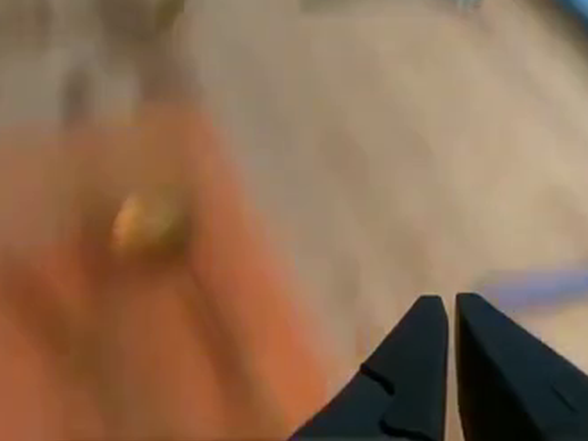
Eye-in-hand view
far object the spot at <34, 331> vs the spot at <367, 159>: The spot at <367, 159>.
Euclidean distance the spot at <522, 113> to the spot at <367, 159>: 12.9 centimetres.
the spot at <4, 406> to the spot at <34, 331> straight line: 3.5 centimetres.
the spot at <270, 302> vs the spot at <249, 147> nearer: The spot at <270, 302>.
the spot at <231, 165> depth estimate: 35.9 centimetres.
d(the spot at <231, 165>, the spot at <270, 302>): 10.0 centimetres.
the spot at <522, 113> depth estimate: 39.9 centimetres.
